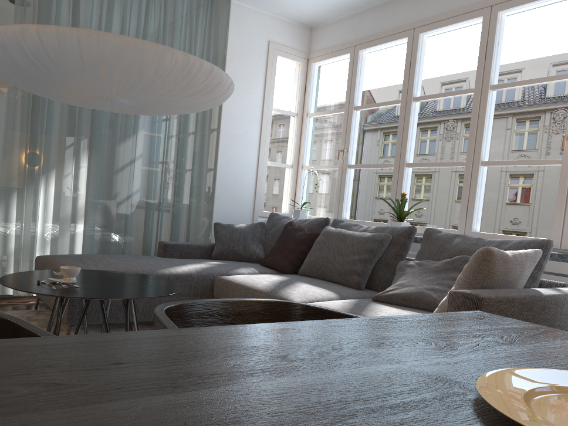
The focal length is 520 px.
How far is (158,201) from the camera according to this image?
4577 mm

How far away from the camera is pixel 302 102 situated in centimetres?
544

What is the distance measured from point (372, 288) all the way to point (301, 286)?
1.70ft

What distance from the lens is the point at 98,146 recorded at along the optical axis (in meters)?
4.26

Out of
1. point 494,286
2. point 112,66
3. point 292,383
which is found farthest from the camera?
point 112,66

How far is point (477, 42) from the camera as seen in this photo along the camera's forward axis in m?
27.0

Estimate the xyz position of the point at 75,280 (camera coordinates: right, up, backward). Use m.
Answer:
(-0.98, -0.32, -2.42)

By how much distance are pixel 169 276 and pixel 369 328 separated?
2602 millimetres

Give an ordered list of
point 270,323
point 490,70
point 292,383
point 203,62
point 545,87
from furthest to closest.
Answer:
point 545,87, point 490,70, point 203,62, point 270,323, point 292,383

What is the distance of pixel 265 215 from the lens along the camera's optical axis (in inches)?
207

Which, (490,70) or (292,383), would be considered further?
(490,70)

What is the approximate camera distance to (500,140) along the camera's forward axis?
5922cm

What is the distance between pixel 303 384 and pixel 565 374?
42 centimetres

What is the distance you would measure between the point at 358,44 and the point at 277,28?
2.84ft

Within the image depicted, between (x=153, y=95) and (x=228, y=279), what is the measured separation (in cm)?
131

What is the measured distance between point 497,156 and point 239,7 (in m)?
59.8

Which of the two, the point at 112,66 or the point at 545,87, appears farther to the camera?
the point at 545,87

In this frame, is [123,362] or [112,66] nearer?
[123,362]

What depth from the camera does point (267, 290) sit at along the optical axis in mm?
3154

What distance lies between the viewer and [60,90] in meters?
2.92

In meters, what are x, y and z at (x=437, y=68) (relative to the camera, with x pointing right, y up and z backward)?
(8.17, 7.67, -28.34)

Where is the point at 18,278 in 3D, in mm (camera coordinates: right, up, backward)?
(-1239, -305, -2392)

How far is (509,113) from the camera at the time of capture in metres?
58.6
